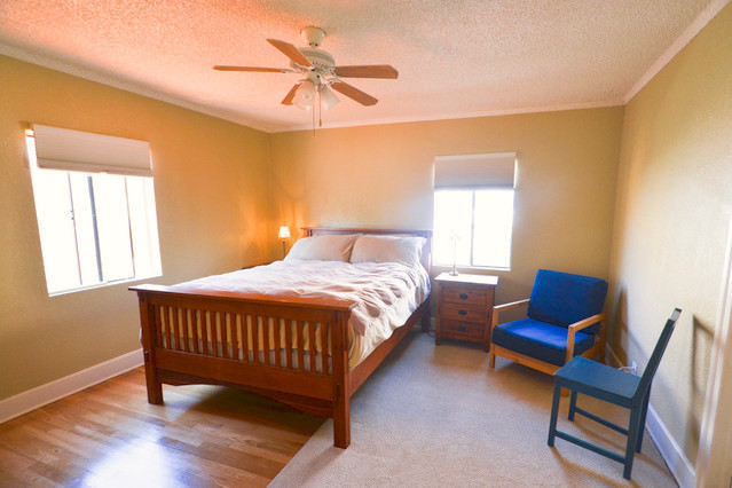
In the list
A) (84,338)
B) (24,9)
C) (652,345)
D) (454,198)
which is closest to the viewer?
(24,9)

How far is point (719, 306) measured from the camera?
1.48 meters

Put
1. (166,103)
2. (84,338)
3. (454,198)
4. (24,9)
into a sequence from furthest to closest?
(454,198)
(166,103)
(84,338)
(24,9)

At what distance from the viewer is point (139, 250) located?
315cm

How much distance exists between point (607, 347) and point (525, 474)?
2003 millimetres

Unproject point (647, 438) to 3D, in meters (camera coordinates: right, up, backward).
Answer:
(1.74, -1.20, -2.03)

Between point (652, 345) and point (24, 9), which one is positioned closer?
point (24, 9)

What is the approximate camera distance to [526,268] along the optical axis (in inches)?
139

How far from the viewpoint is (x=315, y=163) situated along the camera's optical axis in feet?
14.1

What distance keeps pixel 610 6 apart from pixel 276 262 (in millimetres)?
3315

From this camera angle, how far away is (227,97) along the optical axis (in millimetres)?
3150

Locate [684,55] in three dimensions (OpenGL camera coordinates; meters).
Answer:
(1.88, 1.11, -1.94)

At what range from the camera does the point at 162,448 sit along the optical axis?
6.29 feet

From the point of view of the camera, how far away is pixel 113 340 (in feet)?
9.27

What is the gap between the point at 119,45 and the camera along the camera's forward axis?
211 cm

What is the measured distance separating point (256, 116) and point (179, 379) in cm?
286

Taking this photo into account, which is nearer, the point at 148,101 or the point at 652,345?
the point at 652,345

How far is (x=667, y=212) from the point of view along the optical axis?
6.82 ft

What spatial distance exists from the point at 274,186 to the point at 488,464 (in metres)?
3.93

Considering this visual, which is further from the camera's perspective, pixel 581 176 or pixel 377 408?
pixel 581 176

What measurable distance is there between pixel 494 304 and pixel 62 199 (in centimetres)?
401

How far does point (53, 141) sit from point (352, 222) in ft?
9.25

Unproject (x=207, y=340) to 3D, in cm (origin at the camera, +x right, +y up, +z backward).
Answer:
(-105, -65, -219)
